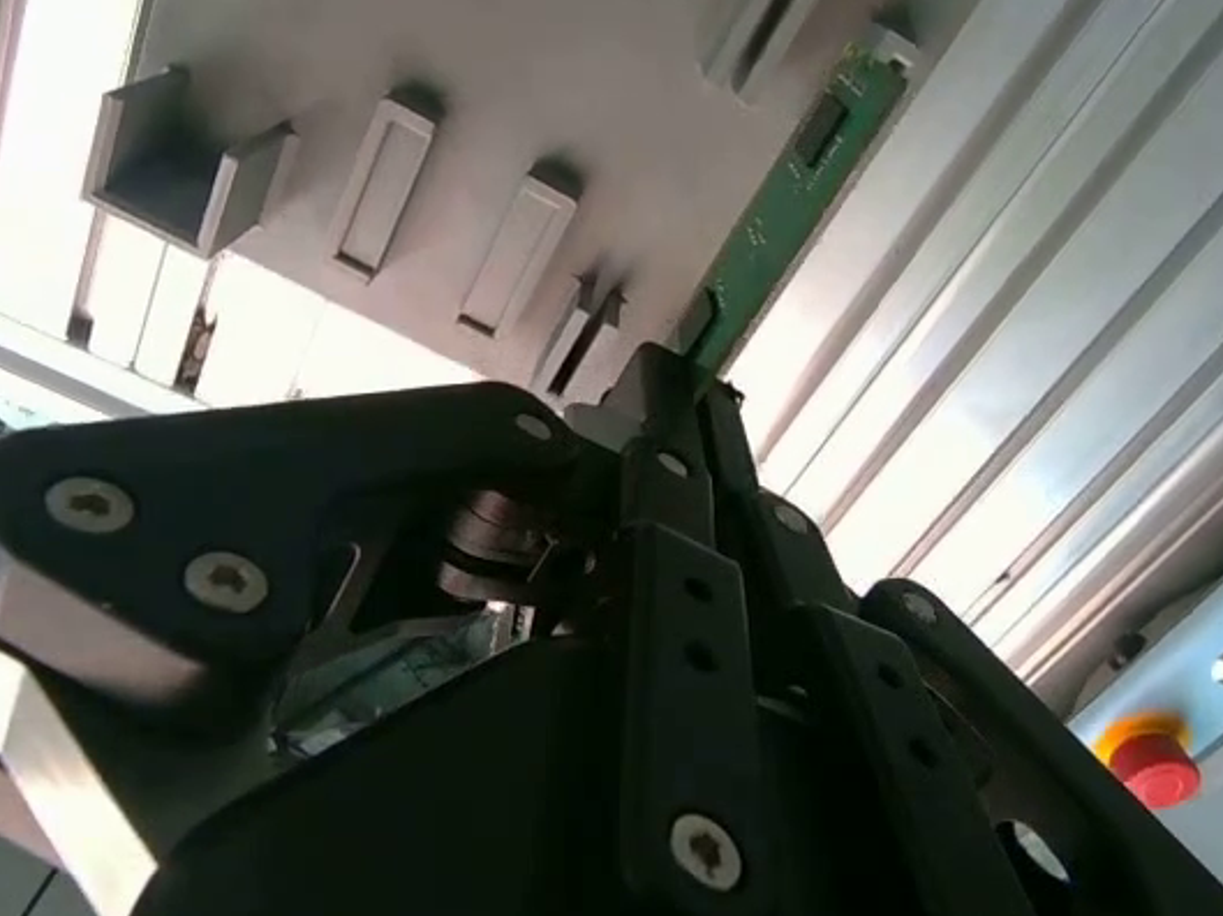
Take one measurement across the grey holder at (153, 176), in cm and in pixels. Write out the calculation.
Actual size ≈ 5.0 cm
Opposite edges: (100, 118), (266, 200)
Apparent size = √((266 - 100)² + (200 - 118)²) = 185 px
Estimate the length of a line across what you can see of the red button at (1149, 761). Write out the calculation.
Actual size ≈ 2.9 cm
Opposite edges: (1130, 739), (1183, 800)
Apparent size = √((1183 - 1130)² + (800 - 739)²) = 81 px
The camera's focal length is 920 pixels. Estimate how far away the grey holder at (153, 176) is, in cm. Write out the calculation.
Depth = focal length · actual size / apparent size = 920 · 5.0 / 185 = 24.9 cm
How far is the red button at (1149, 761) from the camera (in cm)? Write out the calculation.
Depth = focal length · actual size / apparent size = 920 · 2.9 / 81 = 32.9 cm
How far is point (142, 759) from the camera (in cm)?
6.9
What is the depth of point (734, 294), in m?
0.16
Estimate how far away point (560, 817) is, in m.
0.07
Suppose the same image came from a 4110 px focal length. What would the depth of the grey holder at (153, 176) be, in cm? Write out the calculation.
Depth = focal length · actual size / apparent size = 4110 · 5.0 / 185 = 111.1 cm
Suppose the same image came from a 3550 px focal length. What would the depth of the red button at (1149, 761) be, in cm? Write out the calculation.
Depth = focal length · actual size / apparent size = 3550 · 2.9 / 81 = 127.1 cm
